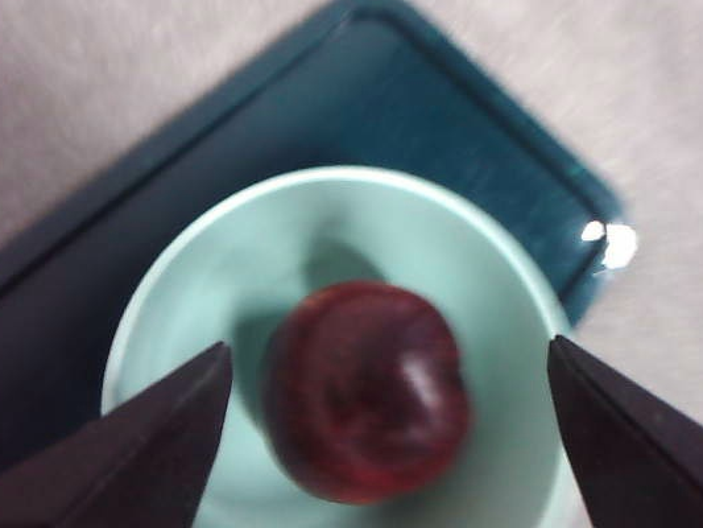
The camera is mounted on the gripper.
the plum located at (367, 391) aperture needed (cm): 5.6
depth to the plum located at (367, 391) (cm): 15.7
